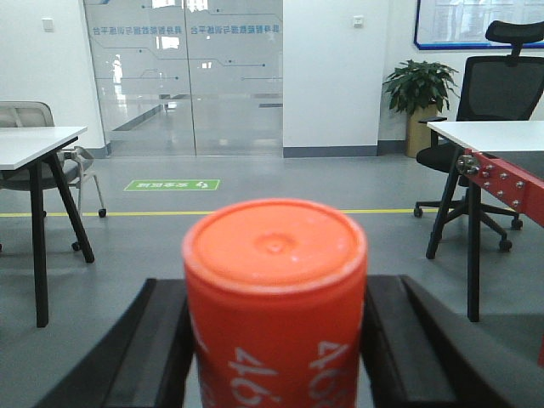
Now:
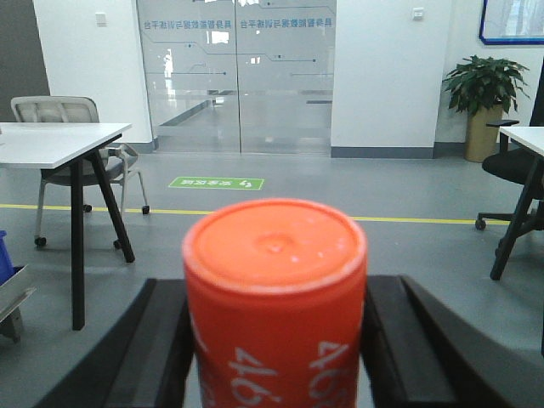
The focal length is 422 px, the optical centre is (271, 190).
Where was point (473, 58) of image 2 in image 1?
[409, 62]
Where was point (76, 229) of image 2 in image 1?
[38, 230]
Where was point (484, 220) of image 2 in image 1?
[421, 208]
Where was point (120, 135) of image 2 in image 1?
[76, 138]
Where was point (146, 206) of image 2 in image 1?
[103, 210]
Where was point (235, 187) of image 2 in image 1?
[191, 188]
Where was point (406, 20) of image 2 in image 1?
[348, 27]
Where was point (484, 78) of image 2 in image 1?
[419, 80]
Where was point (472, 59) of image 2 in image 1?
[408, 63]
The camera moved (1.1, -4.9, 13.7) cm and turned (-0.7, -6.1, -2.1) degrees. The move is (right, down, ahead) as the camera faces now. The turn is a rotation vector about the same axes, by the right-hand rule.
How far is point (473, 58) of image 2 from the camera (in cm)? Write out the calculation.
Same point in image 1: (409, 62)
Lens distortion: small
With the camera's turn undone = (409, 62) rotated by (0.7, 6.1, 2.1) degrees = (466, 57)
Disparity in x = 466 - 473 = -7 px, too small to triangulate
Estimated depth ≈ 372.7 cm
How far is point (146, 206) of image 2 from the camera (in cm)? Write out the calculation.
Same point in image 1: (103, 210)
Lens distortion: small
With the camera's turn undone = (103, 210) rotated by (0.7, 6.1, 2.1) degrees = (153, 199)
Disparity in x = 153 - 146 = 7 px, too small to triangulate
Estimated depth ≈ 288.8 cm
